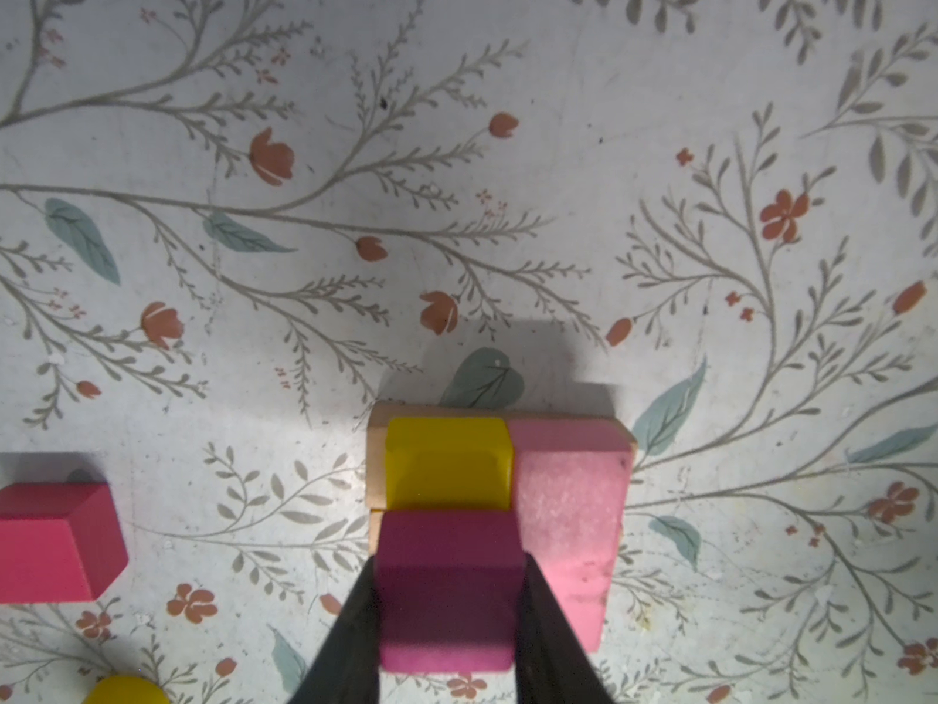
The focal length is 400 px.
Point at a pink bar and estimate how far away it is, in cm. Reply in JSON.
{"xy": [448, 555], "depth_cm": 8.2}
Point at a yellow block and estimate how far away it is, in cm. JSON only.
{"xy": [448, 458], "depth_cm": 9.2}
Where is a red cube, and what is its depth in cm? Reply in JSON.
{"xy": [42, 534], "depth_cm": 11.1}
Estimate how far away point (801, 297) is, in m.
0.11
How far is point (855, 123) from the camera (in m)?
0.10
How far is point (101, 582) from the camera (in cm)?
12.1
